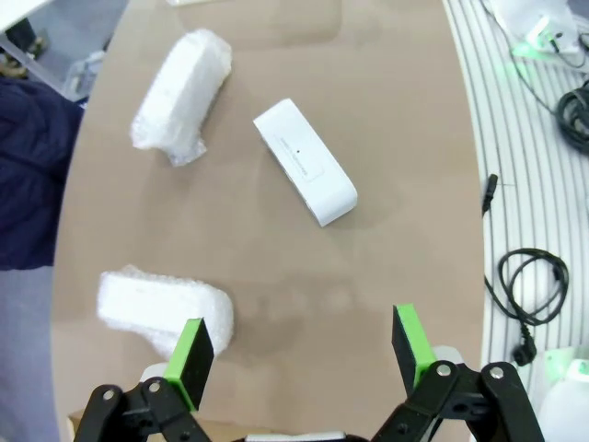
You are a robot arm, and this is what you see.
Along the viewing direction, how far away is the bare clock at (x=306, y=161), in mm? about 327 millimetres
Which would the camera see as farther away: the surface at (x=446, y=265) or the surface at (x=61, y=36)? the surface at (x=61, y=36)
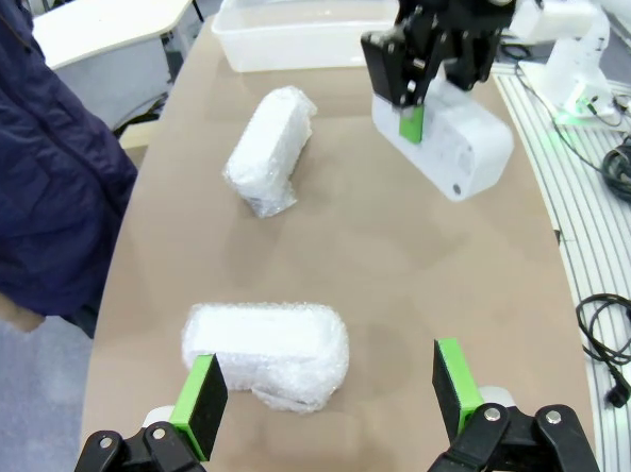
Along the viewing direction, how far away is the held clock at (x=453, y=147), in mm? about 286 millimetres
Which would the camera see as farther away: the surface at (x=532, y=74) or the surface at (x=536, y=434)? the surface at (x=532, y=74)
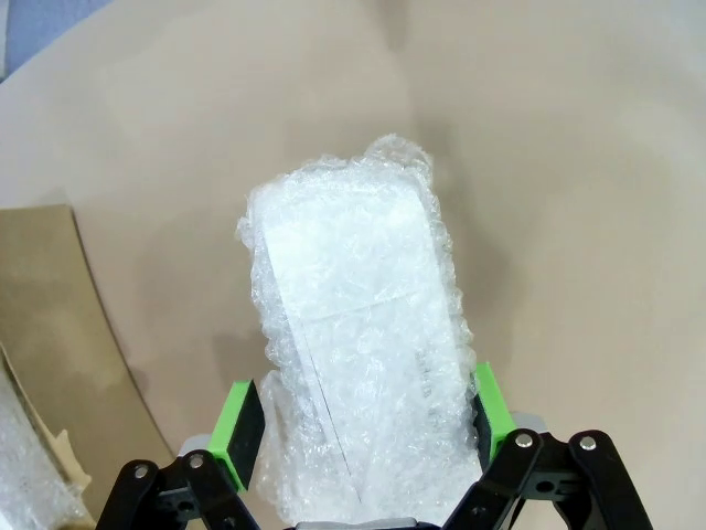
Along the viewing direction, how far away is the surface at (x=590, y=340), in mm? about 193 millimetres
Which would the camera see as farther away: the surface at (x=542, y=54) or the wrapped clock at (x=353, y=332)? the surface at (x=542, y=54)
